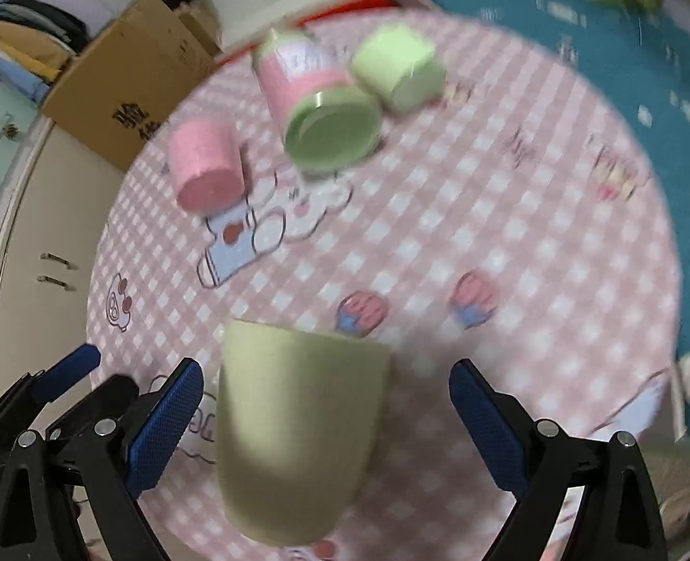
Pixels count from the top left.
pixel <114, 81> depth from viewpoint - 60.5 centimeters
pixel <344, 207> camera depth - 21.3 centimeters
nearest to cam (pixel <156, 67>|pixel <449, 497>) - Pixel <449, 497>
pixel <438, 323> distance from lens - 17.3 centimeters
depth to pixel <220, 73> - 33.5 centimeters
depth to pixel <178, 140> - 21.4 centimeters
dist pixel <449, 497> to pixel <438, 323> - 10.1 centimeters
